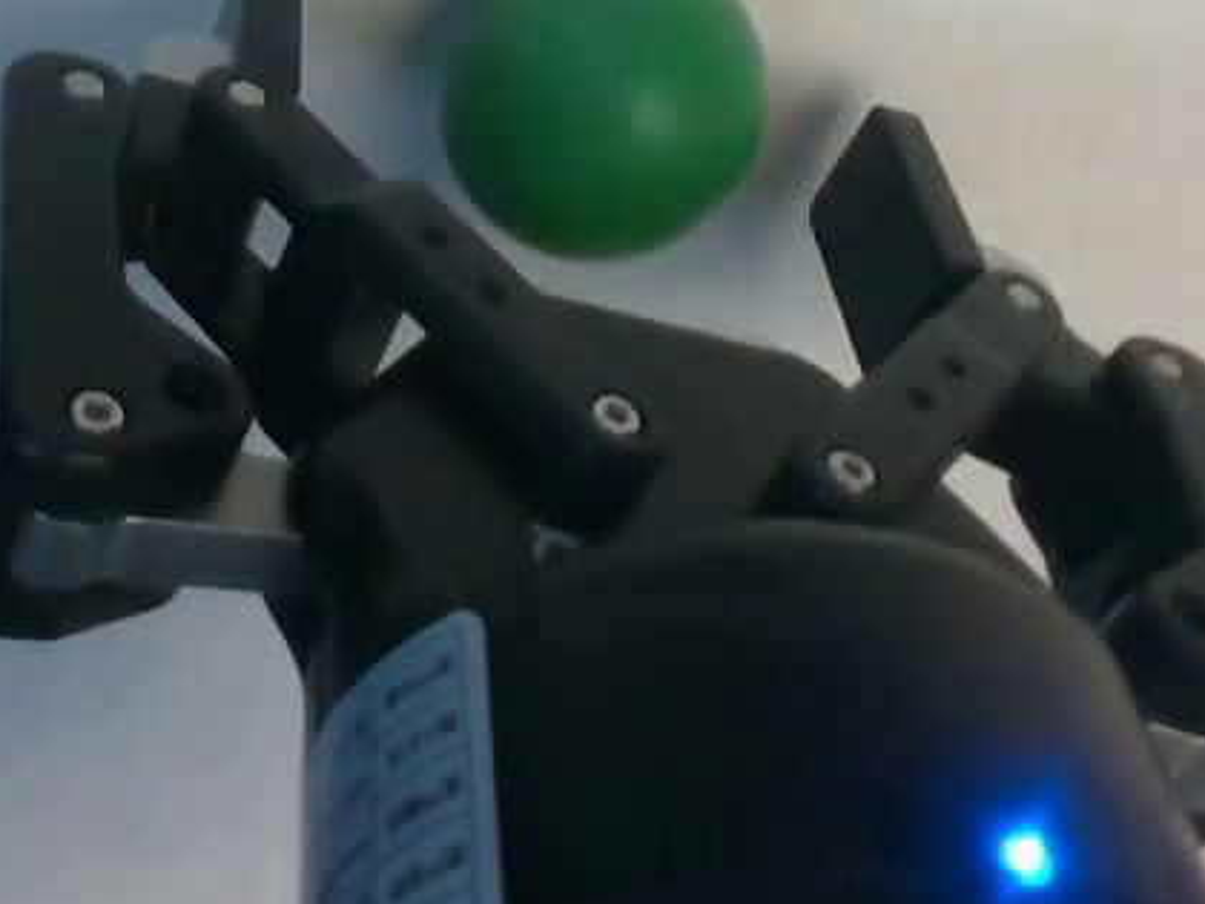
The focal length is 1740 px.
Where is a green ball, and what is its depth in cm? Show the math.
Pixel: (606, 70)
Edge pixels: (446, 94), (764, 94)
Span in the image = 764 - 446 = 318 px
Actual span: about 4.1 cm
Distance from the camera = focal length * actual span / span in the image = 1740 * 4.1 / 318 = 22.4 cm
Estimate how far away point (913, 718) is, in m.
0.109
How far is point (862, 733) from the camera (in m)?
0.107
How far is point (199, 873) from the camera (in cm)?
38.6
